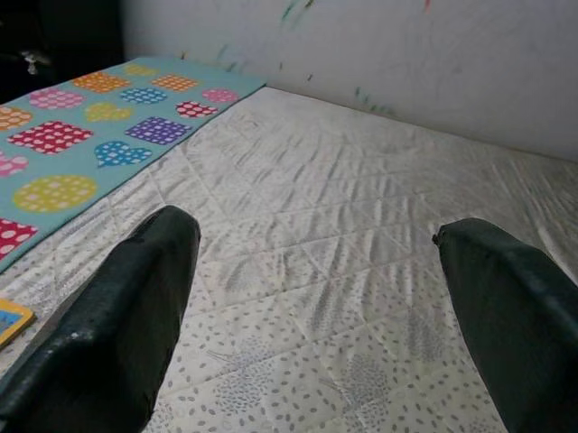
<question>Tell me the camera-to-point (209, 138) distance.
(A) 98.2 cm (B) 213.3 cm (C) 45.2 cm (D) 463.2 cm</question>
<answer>(A) 98.2 cm</answer>
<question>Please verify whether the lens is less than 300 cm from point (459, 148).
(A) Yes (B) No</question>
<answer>(A) Yes</answer>
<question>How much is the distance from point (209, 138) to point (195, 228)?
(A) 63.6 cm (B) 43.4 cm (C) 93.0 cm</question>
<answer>(C) 93.0 cm</answer>
